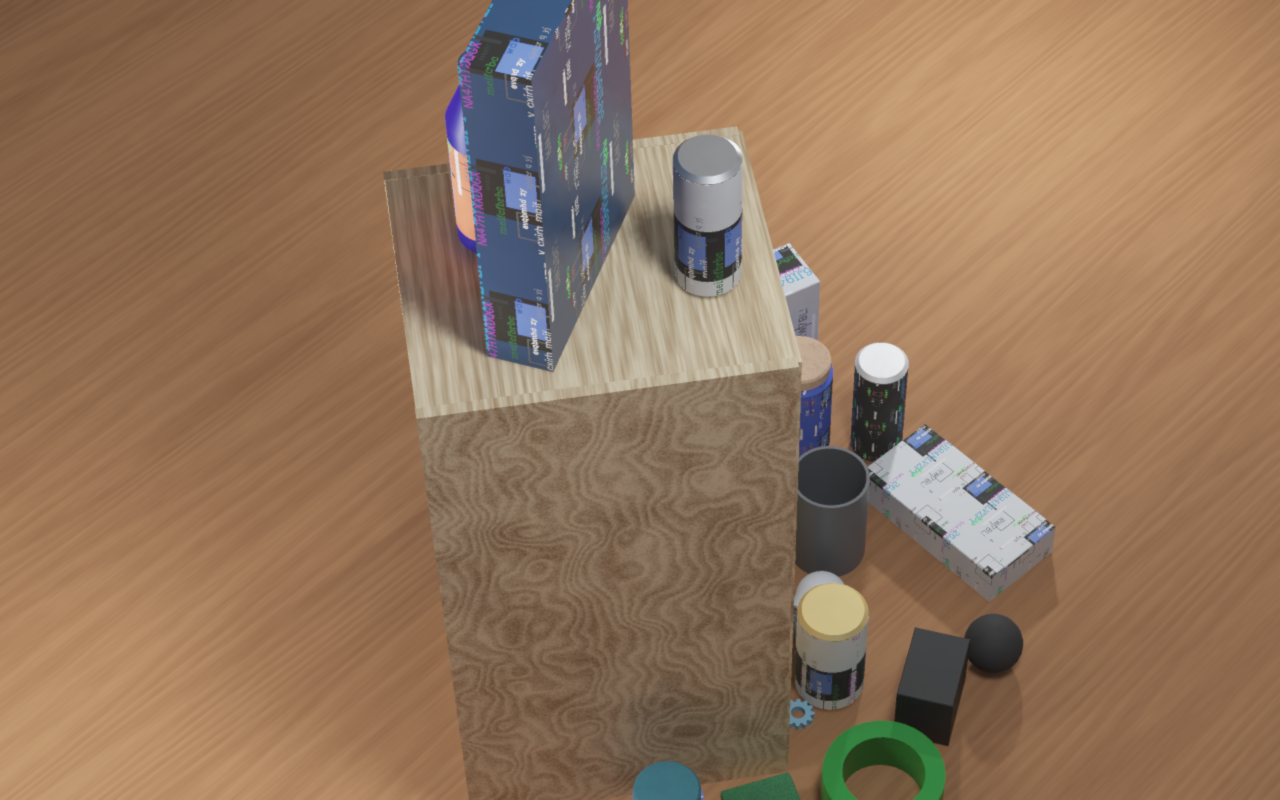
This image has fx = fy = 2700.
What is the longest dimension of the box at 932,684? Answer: 0.3 feet
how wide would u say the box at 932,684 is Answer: 0.2 feet
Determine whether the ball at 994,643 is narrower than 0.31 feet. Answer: Yep
